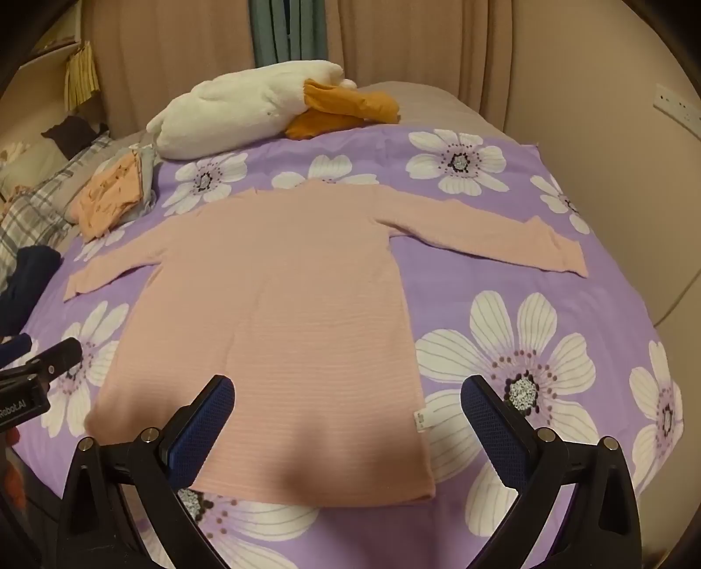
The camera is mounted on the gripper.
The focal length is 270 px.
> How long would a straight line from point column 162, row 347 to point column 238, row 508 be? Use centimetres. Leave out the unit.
20.6
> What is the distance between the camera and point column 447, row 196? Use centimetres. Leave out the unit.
44.7
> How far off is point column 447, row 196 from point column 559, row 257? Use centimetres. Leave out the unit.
22.9
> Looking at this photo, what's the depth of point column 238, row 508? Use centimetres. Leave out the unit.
16.3
